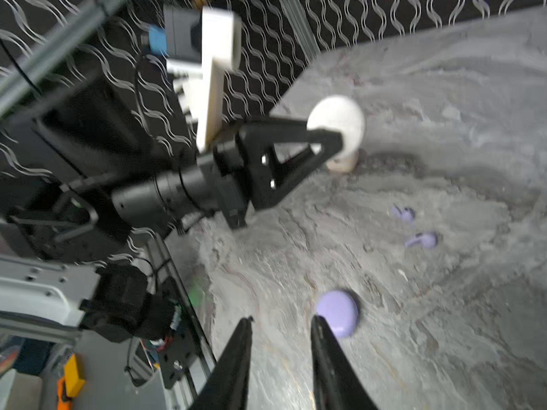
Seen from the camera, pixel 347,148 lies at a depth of 187 millimeters.
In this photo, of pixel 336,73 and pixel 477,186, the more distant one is pixel 336,73.
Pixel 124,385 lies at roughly 412 millimeters from the camera.
